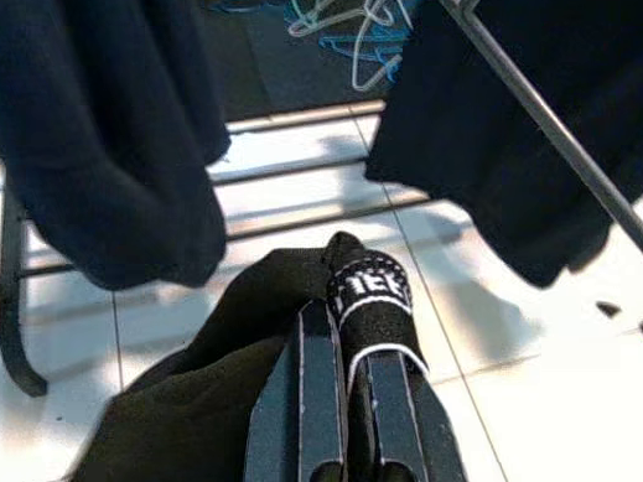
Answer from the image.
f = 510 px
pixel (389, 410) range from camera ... 0.071 metres.
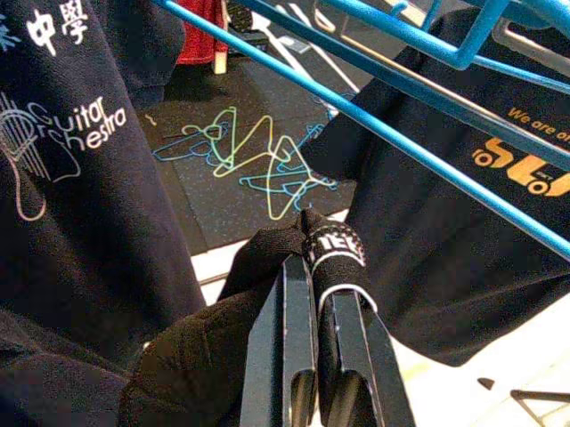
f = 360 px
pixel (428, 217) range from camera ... 0.512 metres.
